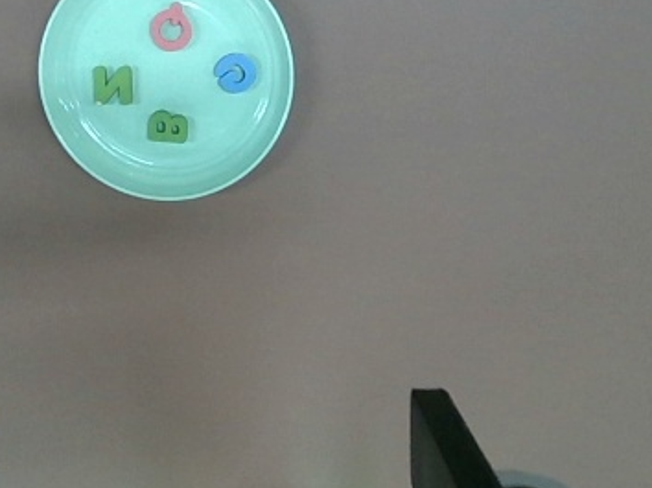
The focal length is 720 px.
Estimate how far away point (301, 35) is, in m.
0.57
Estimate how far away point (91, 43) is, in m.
0.57
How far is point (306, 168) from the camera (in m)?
0.59
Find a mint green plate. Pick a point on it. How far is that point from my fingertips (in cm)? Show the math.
Where the fingertips would meet: at (200, 404), depth ≈ 16.4 cm
Mint green plate: at (166, 50), depth ≈ 57.0 cm
Forward = object depth − fingertip depth = 57.0 − 16.4 = 40.6 cm
Right of the fingertips ≈ -5.4 cm
Down from the fingertips ≈ -13.5 cm
Straight-line distance = √(forward² + right² + down²) = √(40.6² + (-5.4)² + (-13.5)²) = 43.1 cm
